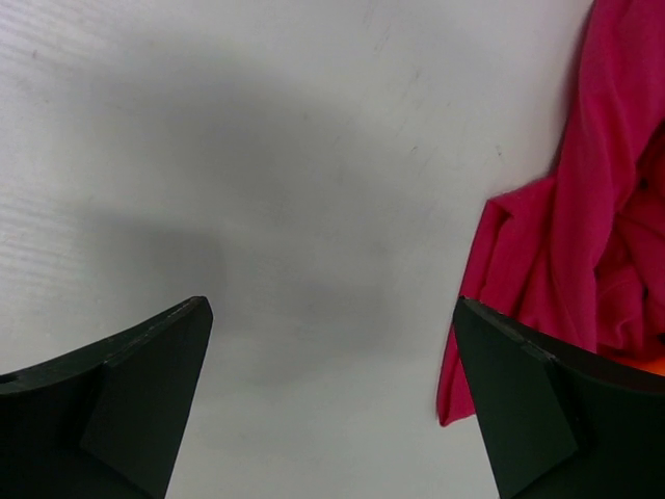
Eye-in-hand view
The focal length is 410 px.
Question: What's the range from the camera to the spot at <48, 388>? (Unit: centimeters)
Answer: 6.7 centimeters.

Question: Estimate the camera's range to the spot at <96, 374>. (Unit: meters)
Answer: 0.080 meters.

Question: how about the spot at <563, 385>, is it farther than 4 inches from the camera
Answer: No.

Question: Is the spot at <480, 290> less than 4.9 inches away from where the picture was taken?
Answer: No.

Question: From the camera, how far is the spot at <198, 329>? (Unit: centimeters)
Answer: 13.8 centimeters.

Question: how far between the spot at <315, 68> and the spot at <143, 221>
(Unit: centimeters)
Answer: 8.7 centimeters.

